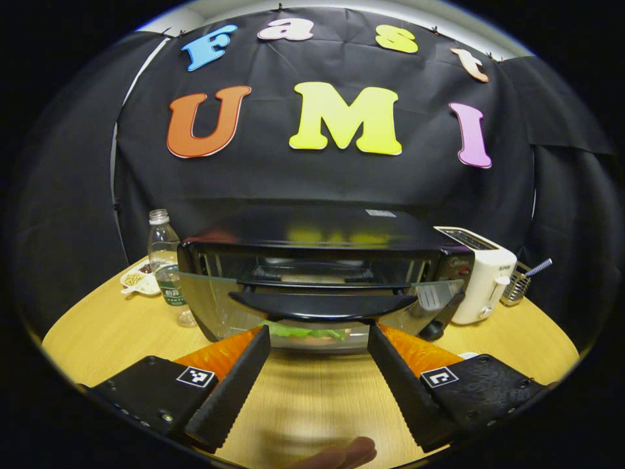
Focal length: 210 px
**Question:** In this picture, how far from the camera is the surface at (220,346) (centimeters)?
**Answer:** 9.9 centimeters

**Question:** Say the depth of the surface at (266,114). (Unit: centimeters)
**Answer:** 53.0 centimeters

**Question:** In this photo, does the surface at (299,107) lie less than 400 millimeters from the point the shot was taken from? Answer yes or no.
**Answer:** no

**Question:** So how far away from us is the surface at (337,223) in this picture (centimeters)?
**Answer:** 25.2 centimeters

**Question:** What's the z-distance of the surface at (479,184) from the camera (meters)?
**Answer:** 0.530 meters

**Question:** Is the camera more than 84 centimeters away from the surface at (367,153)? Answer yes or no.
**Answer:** no

